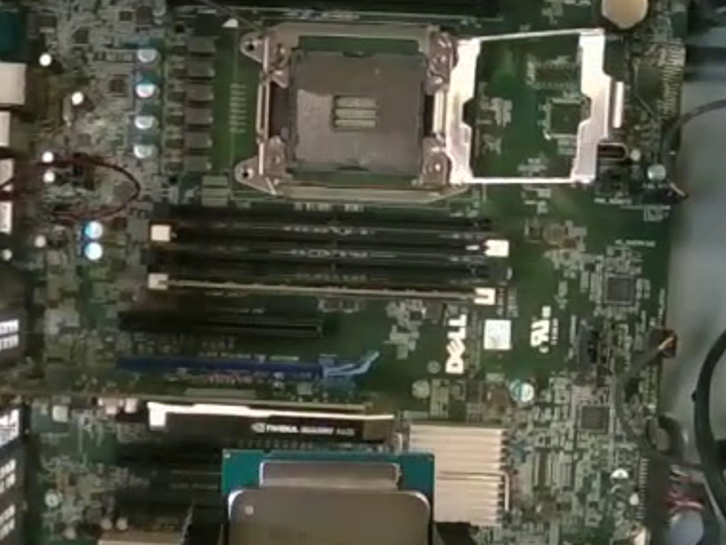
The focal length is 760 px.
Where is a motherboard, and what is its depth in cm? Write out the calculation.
Location: (347, 204)
Endpoints: (18, 253), (665, 253)
Size in pixels = 665 - 18 = 647 px
Real size ≈ 28.9 cm
Distance = focal length * real size / size in pixels = 760 * 28.9 / 647 = 33.9 cm
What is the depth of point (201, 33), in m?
0.330
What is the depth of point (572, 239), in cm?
33.4
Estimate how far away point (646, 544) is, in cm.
34.0
